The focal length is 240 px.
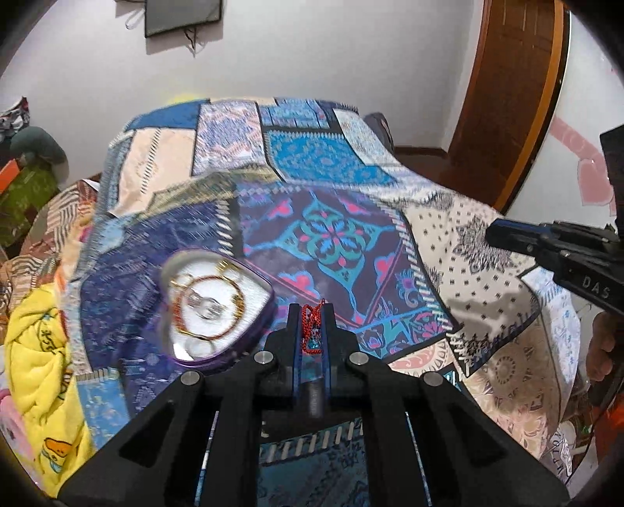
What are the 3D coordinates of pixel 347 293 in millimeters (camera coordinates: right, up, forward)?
(33, -40, 228)

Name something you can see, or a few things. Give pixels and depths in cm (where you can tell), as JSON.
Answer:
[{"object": "purple heart-shaped jewelry box", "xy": [218, 302], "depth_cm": 18.1}, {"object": "yellow blanket", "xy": [39, 370]}, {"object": "wooden door", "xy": [507, 97]}, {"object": "red beaded bracelet", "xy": [311, 330]}]

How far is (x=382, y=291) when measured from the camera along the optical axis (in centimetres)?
23.7

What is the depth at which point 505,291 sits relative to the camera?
0.679 feet

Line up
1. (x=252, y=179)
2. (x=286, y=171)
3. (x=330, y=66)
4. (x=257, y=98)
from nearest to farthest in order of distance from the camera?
1. (x=252, y=179)
2. (x=286, y=171)
3. (x=257, y=98)
4. (x=330, y=66)

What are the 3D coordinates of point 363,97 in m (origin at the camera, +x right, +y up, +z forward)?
(0.335, 1.028, 1.338)

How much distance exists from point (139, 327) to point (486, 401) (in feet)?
1.07

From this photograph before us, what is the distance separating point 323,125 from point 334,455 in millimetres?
696

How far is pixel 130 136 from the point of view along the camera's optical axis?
1.330 feet

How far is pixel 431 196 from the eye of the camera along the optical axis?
368 mm

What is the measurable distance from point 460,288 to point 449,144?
6.963 ft

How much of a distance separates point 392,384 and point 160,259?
224 millimetres

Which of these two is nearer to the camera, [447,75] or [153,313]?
[153,313]

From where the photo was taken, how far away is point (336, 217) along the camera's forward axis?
27.4 cm

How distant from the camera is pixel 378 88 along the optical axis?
4.288 feet

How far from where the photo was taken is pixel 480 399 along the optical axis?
15.1cm

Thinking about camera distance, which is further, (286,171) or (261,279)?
(286,171)

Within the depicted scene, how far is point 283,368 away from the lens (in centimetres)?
7.6
